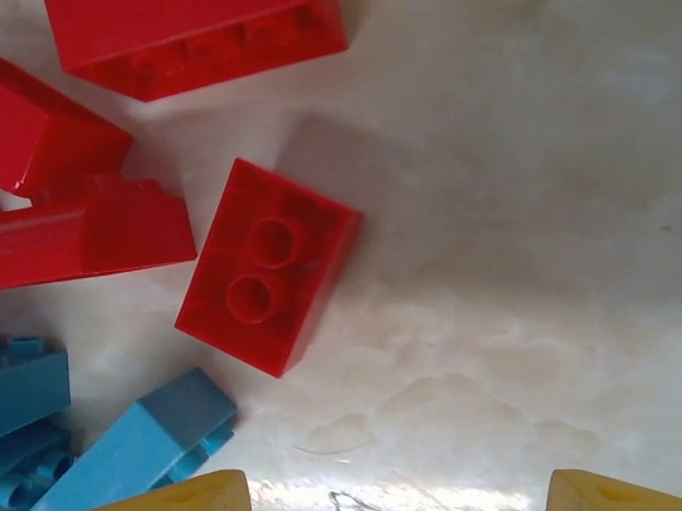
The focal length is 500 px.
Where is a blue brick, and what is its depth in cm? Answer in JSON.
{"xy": [30, 374], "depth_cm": 14.9}
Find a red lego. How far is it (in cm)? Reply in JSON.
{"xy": [278, 242], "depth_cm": 13.1}
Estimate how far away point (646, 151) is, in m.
0.131
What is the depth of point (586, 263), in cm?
13.7
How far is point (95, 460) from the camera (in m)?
0.131
